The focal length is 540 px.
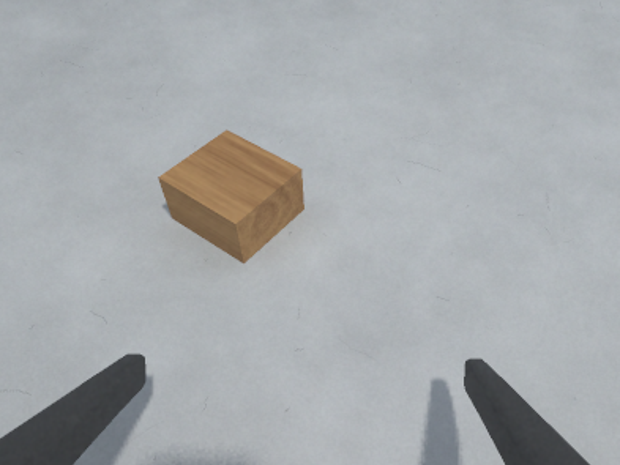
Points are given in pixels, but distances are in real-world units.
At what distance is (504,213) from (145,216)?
0.481 ft

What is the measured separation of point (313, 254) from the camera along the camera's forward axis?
210 mm

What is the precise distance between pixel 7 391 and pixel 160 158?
114 mm

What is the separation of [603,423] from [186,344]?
136mm

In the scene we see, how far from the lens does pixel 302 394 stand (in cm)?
17.1

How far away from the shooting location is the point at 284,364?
17.9 centimetres

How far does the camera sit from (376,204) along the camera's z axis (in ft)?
0.744

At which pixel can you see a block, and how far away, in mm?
[234,194], 201 mm

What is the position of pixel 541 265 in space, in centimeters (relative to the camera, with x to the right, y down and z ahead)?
(8.9, 1.3, 20.2)

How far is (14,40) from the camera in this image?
0.322 m

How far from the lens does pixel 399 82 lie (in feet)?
0.939

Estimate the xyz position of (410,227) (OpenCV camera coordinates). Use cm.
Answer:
(4.1, -0.2, 21.7)

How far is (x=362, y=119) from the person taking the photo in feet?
0.873

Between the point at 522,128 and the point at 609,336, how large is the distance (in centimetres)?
11.7

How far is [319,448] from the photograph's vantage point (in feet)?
0.524
